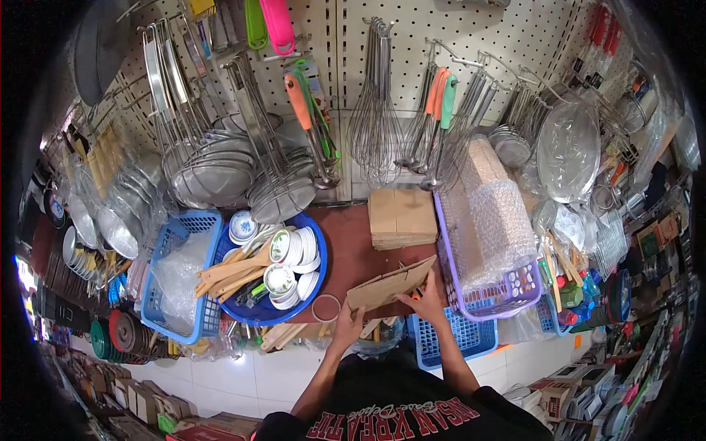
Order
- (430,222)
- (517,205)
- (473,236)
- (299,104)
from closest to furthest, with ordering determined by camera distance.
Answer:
(299,104)
(517,205)
(473,236)
(430,222)

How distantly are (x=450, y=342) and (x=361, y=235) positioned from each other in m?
0.447

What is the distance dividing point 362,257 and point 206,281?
0.468m

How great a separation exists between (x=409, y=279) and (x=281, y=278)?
34.9 cm

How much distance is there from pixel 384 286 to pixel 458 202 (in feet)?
0.989

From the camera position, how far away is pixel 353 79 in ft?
1.297

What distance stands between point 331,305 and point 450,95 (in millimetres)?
598

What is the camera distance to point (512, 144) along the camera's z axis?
0.432m

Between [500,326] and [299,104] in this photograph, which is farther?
[500,326]

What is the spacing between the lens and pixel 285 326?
34.25 inches

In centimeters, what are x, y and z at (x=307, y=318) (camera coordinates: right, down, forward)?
(-16.6, 29.2, 62.7)

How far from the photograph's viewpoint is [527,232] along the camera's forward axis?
0.361m

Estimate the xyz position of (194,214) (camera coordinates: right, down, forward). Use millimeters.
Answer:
(-558, -27, 599)

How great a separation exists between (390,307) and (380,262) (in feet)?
0.479

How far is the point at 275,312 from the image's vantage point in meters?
0.545

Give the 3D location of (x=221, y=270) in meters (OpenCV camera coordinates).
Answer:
(-0.358, 0.122, 0.487)

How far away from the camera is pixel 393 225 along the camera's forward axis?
675 millimetres

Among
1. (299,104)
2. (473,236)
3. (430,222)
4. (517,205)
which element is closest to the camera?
(299,104)

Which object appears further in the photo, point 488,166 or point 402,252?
point 402,252

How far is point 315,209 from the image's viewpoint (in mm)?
794

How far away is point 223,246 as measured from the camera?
0.596 metres

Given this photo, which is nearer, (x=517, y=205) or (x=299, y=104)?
(x=299, y=104)

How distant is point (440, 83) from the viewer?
317mm
